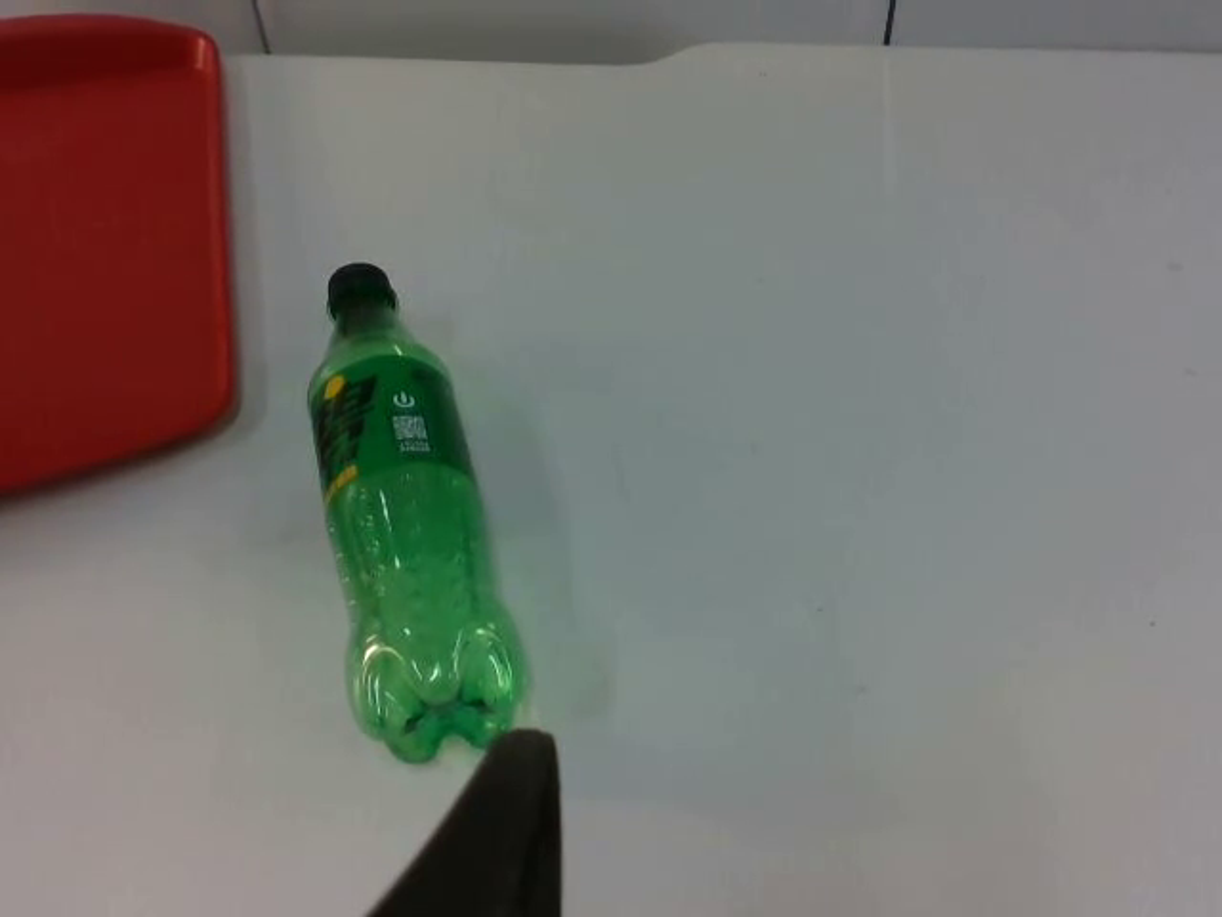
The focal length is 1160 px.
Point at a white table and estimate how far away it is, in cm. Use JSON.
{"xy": [860, 480], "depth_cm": 50.6}
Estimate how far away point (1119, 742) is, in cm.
42.6
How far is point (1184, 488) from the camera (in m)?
0.499
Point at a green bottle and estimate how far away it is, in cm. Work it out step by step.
Pixel: (405, 518)
Opposite edges: (327, 523), (481, 497)
Span in pixels = sqrt((481 - 327)^2 + (523 - 497)^2) = 156 px
True span ≈ 5.9 cm
Depth = focal length * true span / span in pixels = 1160 * 5.9 / 156 = 43.9 cm
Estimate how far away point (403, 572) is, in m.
0.414
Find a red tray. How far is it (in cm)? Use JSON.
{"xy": [105, 230], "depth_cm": 62.4}
